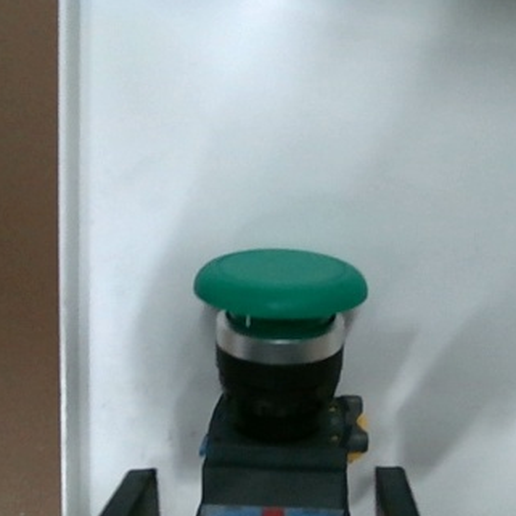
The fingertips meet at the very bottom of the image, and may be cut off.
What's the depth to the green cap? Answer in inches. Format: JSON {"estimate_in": 5.9}
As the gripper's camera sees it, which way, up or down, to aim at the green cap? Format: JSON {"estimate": "up"}
